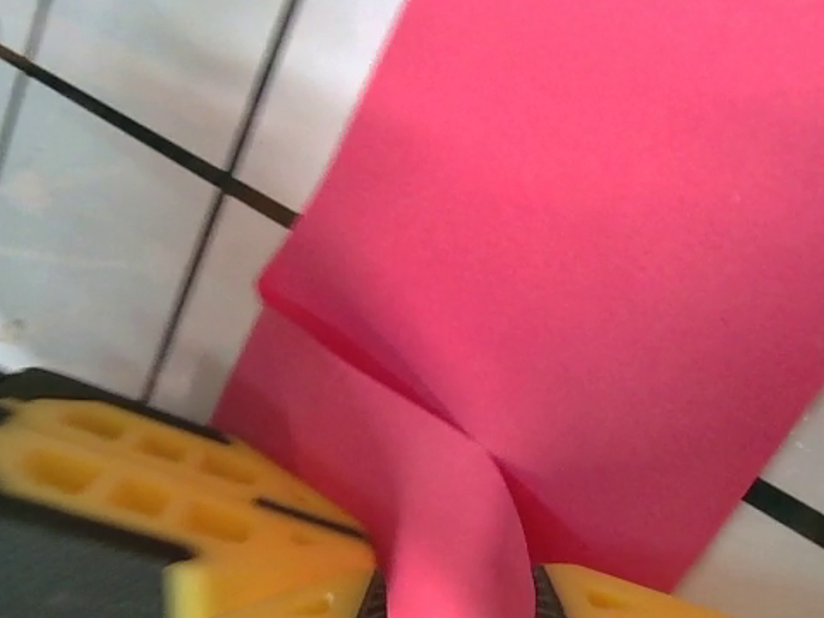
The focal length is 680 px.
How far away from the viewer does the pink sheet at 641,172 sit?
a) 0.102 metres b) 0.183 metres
a
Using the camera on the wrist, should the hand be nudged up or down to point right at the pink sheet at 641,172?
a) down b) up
b
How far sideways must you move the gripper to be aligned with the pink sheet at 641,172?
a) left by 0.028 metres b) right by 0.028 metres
b
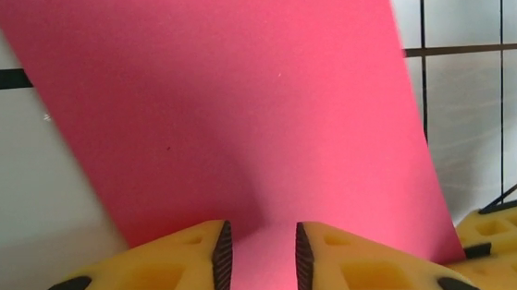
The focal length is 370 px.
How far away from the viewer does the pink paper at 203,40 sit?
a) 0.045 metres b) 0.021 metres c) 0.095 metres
c
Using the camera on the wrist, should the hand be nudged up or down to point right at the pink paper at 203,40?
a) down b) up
b
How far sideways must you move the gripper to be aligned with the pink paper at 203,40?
left by 0.016 metres
